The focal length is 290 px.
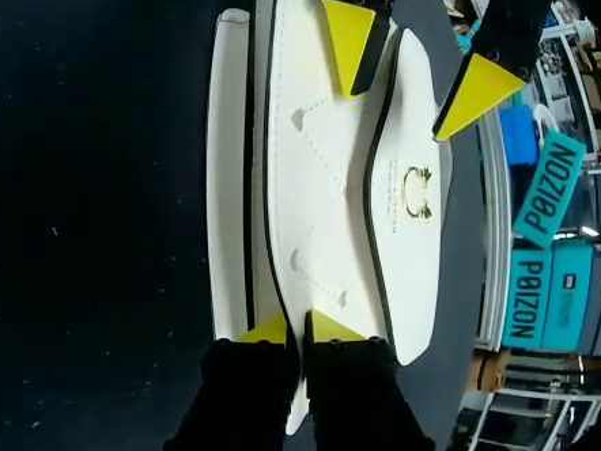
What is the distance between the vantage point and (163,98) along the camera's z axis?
0.106m

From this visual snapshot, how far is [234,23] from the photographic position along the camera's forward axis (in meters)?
0.123

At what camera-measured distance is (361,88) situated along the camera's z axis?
0.109 m

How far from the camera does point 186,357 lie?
0.113 m

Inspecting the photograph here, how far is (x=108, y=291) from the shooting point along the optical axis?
0.303 ft

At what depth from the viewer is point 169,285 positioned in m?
0.109

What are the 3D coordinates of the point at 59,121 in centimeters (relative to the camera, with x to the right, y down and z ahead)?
(-9.4, -3.8, 7.6)

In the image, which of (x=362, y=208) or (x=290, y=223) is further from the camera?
(x=362, y=208)

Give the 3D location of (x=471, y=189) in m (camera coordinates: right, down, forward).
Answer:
(0.254, -0.049, 0.372)

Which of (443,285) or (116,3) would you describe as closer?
(116,3)

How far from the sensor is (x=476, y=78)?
80 mm

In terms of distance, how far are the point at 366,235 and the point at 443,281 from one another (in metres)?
0.220

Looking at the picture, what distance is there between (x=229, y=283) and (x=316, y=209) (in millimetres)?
52

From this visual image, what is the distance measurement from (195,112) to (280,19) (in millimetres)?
57

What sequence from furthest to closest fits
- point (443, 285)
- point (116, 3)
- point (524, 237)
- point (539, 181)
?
point (524, 237) > point (539, 181) > point (443, 285) > point (116, 3)

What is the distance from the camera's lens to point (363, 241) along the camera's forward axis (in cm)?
13.0

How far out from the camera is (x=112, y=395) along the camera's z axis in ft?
0.288

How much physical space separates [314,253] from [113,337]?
0.090 meters

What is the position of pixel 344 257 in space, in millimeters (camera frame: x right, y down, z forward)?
(19, 14, 122)

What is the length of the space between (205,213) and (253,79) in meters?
0.071

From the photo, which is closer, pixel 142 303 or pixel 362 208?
pixel 142 303

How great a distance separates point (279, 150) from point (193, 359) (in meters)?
0.098

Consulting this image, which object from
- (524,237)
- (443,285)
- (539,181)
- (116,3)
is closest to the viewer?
(116,3)
